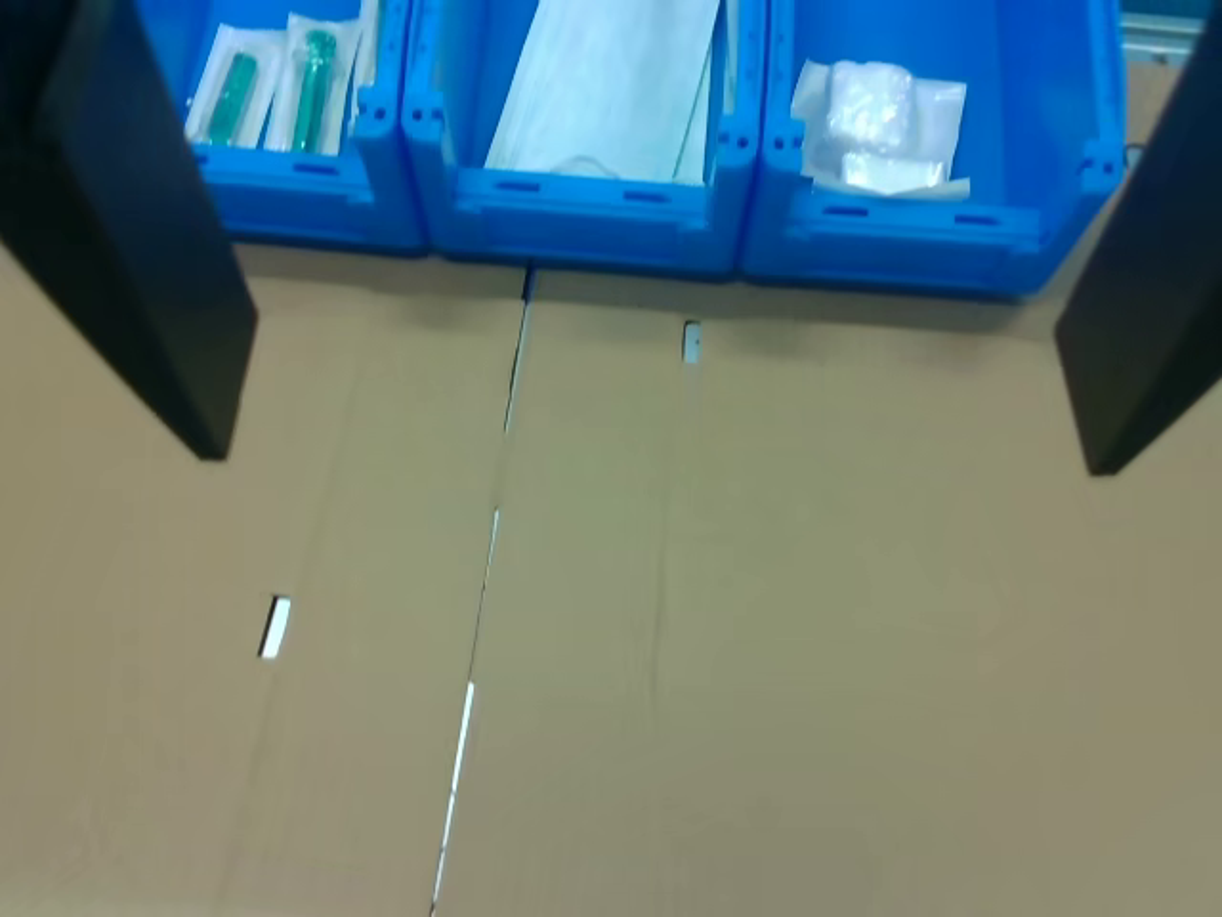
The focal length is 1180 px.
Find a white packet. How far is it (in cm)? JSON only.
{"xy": [231, 104], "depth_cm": 60.1}
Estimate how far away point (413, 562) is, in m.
0.49
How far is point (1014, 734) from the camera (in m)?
0.46
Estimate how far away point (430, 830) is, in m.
0.43
